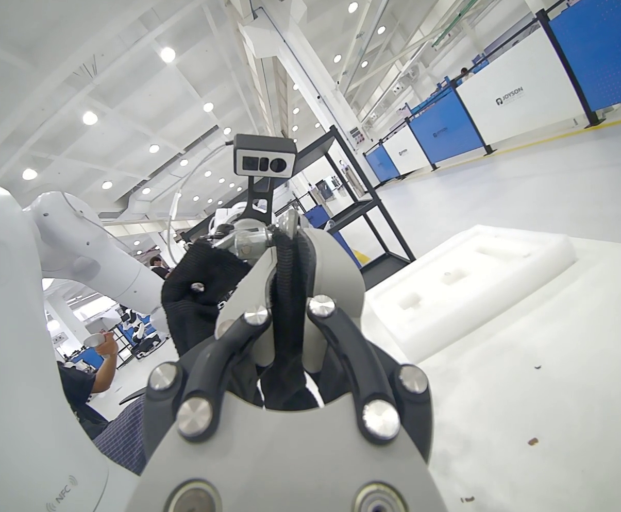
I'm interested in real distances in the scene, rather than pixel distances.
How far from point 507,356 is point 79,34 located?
10.861ft

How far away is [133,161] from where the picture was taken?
3862 mm

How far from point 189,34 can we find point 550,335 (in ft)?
12.72

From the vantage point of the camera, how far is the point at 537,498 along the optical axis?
0.592 ft

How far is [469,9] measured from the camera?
3532 mm

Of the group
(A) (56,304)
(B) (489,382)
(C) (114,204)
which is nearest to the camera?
(B) (489,382)

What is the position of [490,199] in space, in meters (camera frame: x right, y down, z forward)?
(1.579, -0.487, 2.145)

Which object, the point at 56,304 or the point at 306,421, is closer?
the point at 306,421

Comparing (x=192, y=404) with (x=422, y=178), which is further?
(x=422, y=178)

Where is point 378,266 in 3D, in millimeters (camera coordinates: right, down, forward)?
(355, 61, 1313)

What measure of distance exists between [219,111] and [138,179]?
6.439 ft

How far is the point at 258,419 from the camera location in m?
0.06

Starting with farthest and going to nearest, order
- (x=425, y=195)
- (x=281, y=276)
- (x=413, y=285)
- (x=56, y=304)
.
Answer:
(x=56, y=304), (x=425, y=195), (x=413, y=285), (x=281, y=276)

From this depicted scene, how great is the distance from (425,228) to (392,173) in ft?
10.36

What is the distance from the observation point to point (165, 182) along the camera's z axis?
4846mm

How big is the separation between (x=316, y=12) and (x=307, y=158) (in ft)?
12.63

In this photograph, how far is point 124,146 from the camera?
345.7cm

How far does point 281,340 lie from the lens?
110 millimetres

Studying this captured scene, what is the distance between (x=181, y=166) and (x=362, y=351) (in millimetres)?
5755

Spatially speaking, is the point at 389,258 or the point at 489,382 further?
the point at 389,258

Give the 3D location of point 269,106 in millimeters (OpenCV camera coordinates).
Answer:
(-724, -2618, 4209)

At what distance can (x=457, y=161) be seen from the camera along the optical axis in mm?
3805

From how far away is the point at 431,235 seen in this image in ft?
7.14
